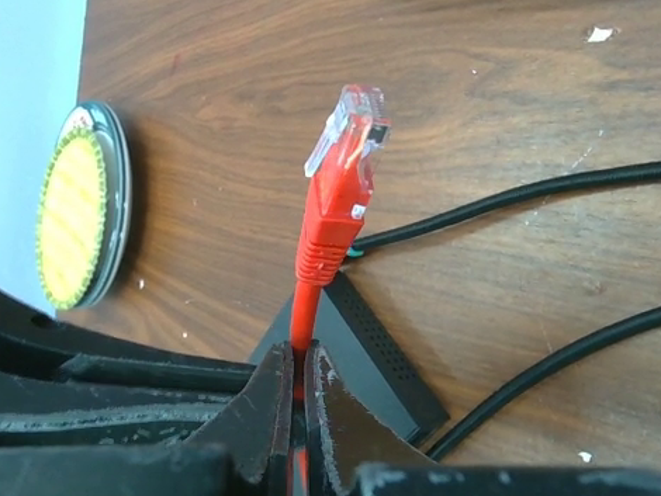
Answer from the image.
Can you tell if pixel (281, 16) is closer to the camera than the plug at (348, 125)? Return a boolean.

false

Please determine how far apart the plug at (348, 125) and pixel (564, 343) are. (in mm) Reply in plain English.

The plug at (348, 125) and pixel (564, 343) are 162 mm apart.

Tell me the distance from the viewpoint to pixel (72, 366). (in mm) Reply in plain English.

The camera sees pixel (72, 366) at a depth of 144 mm.

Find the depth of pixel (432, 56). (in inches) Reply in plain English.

Pixel (432, 56) lies at roughly 10.8 in from the camera.

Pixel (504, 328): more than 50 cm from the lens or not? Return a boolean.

false

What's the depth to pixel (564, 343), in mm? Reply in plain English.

The range from the camera to pixel (564, 343) is 218 mm.

